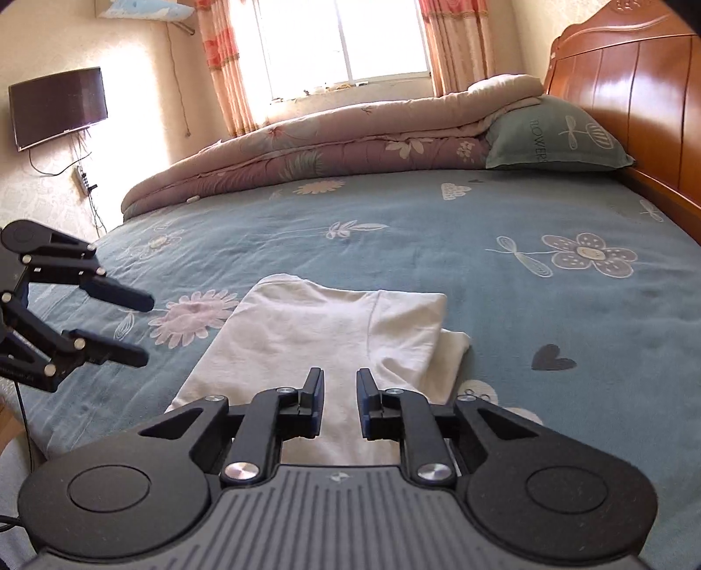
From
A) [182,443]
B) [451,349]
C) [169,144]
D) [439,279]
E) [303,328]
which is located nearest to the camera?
[182,443]

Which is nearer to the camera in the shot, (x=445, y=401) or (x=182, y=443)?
(x=182, y=443)

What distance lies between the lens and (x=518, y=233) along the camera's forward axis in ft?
1.505

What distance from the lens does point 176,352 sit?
0.362 m

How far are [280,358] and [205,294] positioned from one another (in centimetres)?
27.1

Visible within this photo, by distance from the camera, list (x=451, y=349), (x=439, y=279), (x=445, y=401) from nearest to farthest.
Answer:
(x=445, y=401) → (x=451, y=349) → (x=439, y=279)

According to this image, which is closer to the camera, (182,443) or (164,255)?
(182,443)

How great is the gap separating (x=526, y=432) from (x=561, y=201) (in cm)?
68.3

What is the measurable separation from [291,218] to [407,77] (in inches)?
83.54

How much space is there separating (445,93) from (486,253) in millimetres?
2127

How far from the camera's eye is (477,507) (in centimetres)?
4.5

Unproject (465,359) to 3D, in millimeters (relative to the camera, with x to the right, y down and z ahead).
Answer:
(112, 52, 273)

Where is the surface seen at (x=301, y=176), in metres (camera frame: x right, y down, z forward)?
(-0.128, -0.419, 1.042)

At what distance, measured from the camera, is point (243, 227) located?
70.4 centimetres

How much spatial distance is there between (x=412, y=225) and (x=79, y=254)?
0.492 metres

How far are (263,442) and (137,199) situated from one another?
1706 millimetres

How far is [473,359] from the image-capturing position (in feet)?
0.887

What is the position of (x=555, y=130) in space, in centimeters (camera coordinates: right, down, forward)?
(56.8, -45.0, 63.0)

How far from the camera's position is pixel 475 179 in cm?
74.0

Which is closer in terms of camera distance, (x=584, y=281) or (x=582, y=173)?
(x=584, y=281)

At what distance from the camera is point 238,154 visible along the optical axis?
1085mm

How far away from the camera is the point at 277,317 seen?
1.027 ft

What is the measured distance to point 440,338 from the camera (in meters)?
0.268
